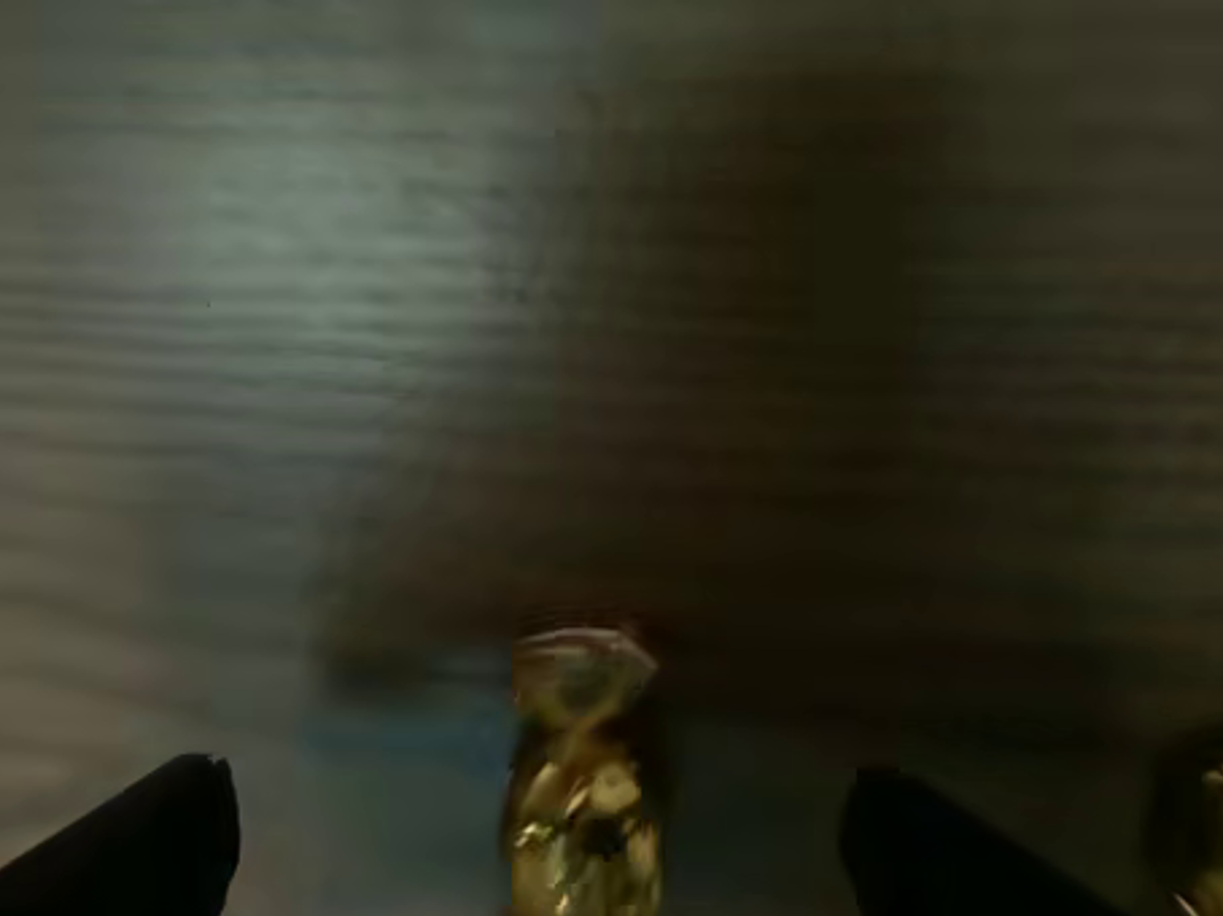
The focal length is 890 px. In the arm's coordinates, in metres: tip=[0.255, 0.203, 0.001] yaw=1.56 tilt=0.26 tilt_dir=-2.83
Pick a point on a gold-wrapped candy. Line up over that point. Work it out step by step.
Gold-wrapped candy: at (583, 804)
Going straight down, the gripper lands at: (563, 705)
Gap right in the image ≈ 0.003 m
Gap up in the image ≈ -0.011 m
Image right, in the arm's axes = (cos(yaw), sin(yaw)) = (cos(1.56), sin(1.56)) = (0.011, 1.000)
Image up, in the arm's axes = (-sin(yaw), cos(yaw)) = (-1.000, 0.011)
Move = gap right · image right + gap up · image up = 0.003 · (0.011, 1.000) + (-0.011) · (-1.000, 0.011) = (0.011, 0.003) m
Target = tip + move = (0.255, 0.203) + (0.011, 0.003) = (0.266, 0.206) m
Length of the move = √(0.011² + 0.003²) = 0.011 m
Lined up already (within 0.02 m)? 0.011 < 0.02, so yes
